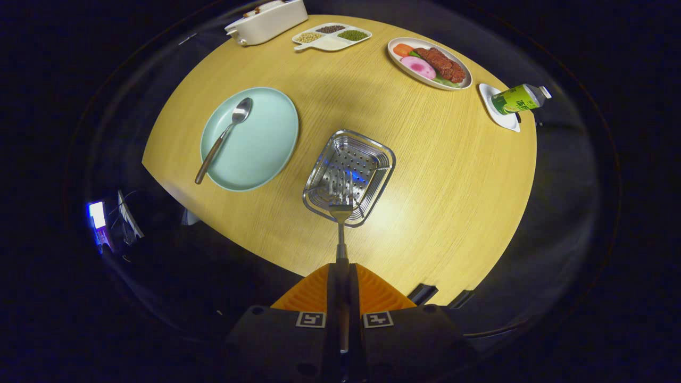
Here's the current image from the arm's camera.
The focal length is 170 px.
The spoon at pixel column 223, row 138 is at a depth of 0.25 m.
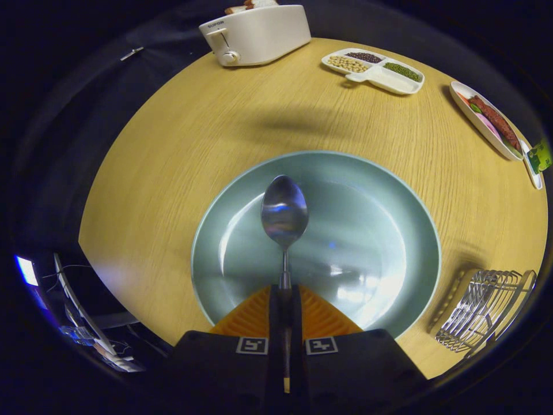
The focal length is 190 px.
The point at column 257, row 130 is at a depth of 0.20 m.
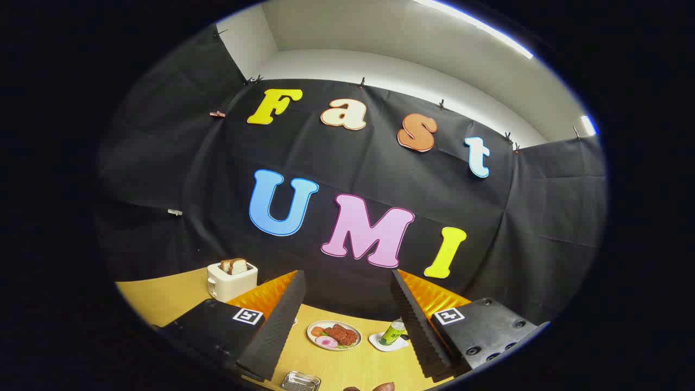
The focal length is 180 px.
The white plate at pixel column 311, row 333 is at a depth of 0.46 m.
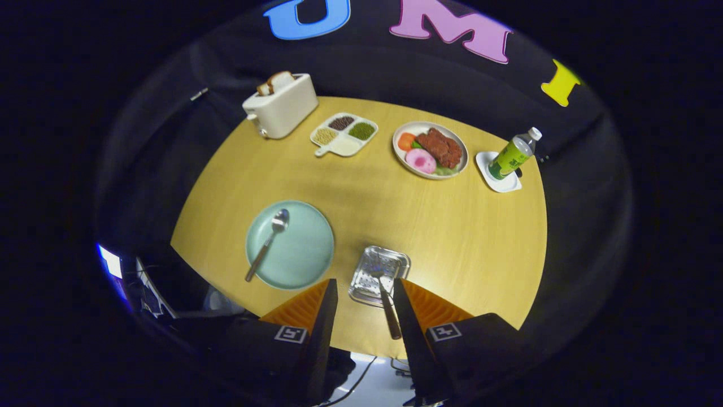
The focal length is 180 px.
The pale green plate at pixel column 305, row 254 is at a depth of 0.36 m.
